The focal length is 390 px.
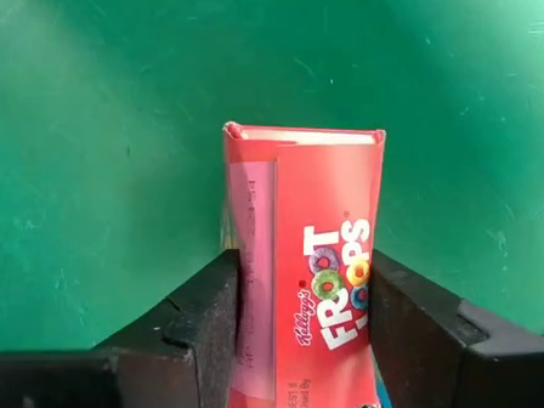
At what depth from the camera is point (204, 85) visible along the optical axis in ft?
0.701

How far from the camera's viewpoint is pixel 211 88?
0.214 m

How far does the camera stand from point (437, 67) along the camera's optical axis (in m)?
0.226

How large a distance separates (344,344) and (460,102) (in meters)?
0.186

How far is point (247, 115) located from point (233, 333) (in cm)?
14.9

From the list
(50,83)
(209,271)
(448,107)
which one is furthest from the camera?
(448,107)

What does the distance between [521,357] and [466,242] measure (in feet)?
0.649

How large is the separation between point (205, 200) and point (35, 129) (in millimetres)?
96

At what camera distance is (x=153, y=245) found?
213mm

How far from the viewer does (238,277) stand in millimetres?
95

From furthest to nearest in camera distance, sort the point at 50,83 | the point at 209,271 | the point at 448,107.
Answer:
the point at 448,107 > the point at 50,83 > the point at 209,271

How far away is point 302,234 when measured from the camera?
91 mm

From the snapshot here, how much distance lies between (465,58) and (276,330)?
209 millimetres

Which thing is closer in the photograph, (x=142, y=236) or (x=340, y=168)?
(x=340, y=168)

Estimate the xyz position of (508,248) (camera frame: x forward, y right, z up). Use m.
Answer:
(0.232, 0.140, -0.026)

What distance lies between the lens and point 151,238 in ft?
0.699

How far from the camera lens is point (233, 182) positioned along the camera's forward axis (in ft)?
0.309

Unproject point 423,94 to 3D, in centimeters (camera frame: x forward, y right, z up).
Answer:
(22.5, 8.6, 6.3)

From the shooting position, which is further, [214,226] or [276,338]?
[214,226]

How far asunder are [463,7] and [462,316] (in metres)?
0.220

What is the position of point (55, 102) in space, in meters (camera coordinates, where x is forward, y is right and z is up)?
(0.207, -0.114, 0.053)

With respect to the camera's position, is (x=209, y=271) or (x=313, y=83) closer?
(x=209, y=271)

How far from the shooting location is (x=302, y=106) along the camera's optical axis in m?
0.219
